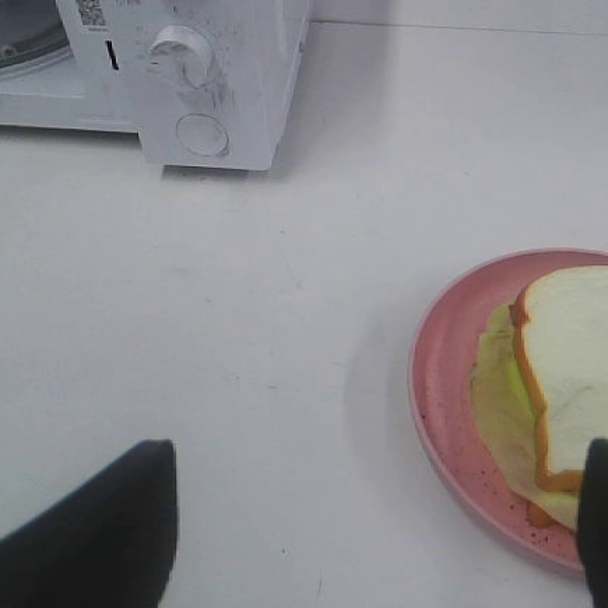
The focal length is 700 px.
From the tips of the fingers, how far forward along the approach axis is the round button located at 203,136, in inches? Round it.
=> Roughly 16 in
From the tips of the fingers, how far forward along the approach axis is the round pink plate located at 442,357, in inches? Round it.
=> Roughly 11 in
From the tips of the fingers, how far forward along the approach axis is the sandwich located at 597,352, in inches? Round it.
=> Roughly 9 in
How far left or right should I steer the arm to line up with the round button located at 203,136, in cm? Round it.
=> Left: 12 cm
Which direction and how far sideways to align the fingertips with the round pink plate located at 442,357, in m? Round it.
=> Right: 0.04 m
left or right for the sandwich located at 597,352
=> Right
